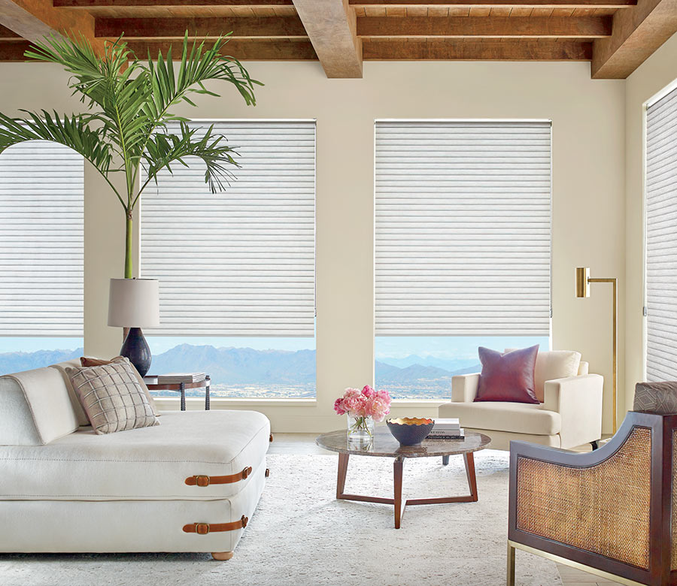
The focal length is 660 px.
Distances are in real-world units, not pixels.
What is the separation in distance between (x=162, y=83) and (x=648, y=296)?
391cm

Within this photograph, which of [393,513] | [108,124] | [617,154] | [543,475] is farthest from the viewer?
[617,154]

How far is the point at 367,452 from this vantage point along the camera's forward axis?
324 cm

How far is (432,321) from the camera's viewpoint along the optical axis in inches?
225

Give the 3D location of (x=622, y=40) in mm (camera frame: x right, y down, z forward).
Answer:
(2057, -1834, 4801)

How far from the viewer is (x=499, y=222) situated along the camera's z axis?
5.71 metres

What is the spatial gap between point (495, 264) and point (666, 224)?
1.39 meters

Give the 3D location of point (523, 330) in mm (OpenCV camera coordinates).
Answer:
(1564, 322, 5613)

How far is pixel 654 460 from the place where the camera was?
2094mm

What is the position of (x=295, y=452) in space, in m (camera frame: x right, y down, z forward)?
(-0.32, 1.17, 4.86)

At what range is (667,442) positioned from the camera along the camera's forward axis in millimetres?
2074

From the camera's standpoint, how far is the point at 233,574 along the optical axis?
269 centimetres

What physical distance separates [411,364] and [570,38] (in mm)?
7549

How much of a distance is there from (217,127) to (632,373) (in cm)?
404

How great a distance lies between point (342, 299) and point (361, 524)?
258cm

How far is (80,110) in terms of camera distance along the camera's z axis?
5.66m

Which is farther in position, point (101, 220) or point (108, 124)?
point (101, 220)

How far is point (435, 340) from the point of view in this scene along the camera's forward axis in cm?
1238

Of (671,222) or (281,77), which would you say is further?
(281,77)

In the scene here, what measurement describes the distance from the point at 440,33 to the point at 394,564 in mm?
3971

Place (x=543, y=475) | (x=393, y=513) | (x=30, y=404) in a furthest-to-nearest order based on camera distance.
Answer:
(x=393, y=513), (x=30, y=404), (x=543, y=475)

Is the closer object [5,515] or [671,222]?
[5,515]

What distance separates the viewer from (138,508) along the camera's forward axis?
2783mm
